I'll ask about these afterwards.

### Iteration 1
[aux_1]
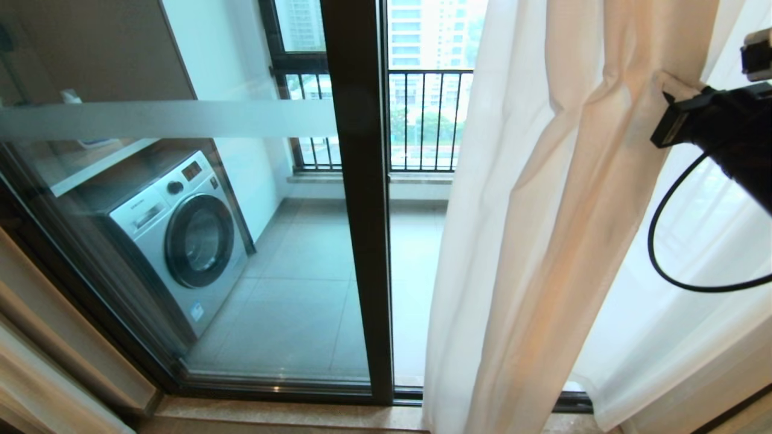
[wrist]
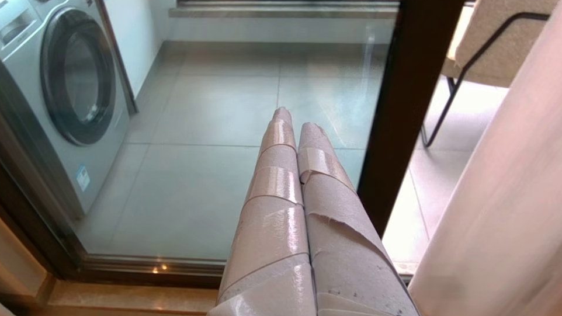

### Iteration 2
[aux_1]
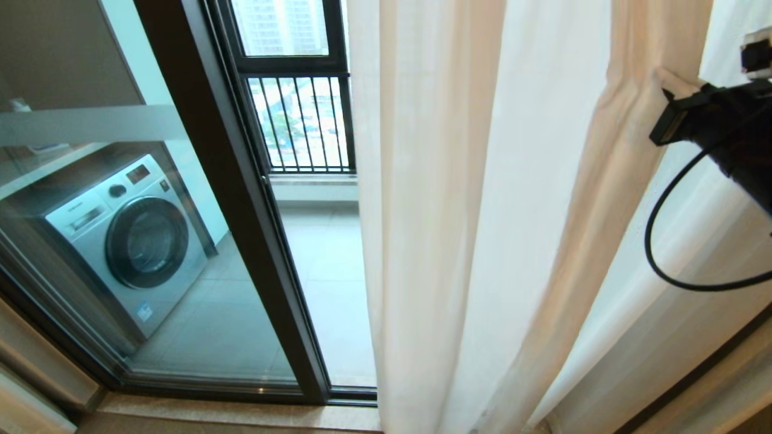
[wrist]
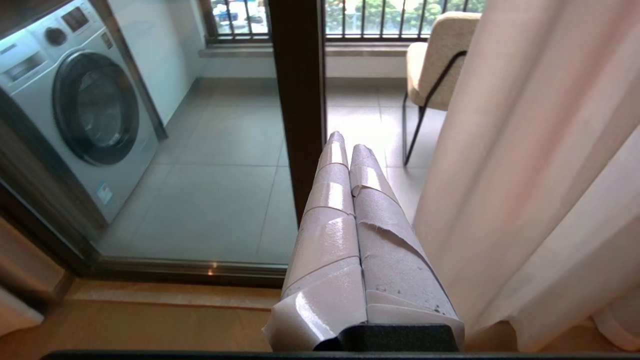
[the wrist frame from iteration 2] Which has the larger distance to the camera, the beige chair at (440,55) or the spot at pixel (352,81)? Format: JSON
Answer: {"result": "spot at pixel (352,81)"}
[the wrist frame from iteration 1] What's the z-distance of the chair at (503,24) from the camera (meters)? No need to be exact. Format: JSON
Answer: {"result_m": 1.3}
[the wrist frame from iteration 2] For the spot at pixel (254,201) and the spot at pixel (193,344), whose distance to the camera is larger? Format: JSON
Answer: {"result": "spot at pixel (193,344)"}
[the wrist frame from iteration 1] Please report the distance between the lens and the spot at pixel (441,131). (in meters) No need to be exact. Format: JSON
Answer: {"result_m": 1.8}
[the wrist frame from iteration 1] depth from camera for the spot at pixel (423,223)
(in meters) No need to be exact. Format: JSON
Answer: {"result_m": 1.5}
